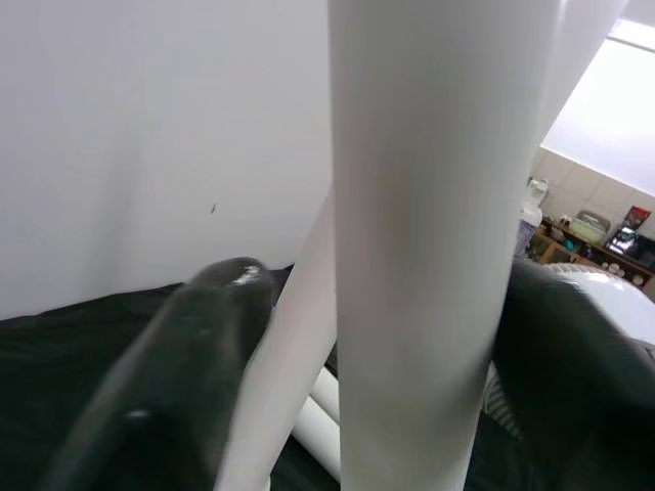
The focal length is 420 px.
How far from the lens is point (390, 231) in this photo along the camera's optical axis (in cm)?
6.3

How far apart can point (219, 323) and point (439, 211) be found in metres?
0.038

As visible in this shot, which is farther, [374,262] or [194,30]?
[194,30]

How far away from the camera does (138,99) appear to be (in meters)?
0.373

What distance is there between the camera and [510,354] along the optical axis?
0.229 ft

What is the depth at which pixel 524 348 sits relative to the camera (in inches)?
2.64

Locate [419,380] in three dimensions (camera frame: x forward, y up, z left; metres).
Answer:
(0.073, -0.024, -0.016)

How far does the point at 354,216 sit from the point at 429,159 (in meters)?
0.015

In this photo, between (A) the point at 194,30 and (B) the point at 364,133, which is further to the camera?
(A) the point at 194,30

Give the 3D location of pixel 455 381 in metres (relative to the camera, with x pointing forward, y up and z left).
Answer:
(0.074, -0.025, -0.023)

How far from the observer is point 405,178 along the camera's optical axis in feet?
0.195

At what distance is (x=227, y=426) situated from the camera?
0.063 meters

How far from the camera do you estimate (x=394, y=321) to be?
6.8 cm

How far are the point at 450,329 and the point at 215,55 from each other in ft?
1.365

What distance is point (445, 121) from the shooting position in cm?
5.6

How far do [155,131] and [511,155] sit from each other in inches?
15.94

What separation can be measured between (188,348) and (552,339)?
55 mm

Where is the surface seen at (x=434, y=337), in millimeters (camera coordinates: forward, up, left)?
(69, -16, -17)

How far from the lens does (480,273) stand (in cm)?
6.5

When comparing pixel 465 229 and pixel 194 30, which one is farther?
pixel 194 30
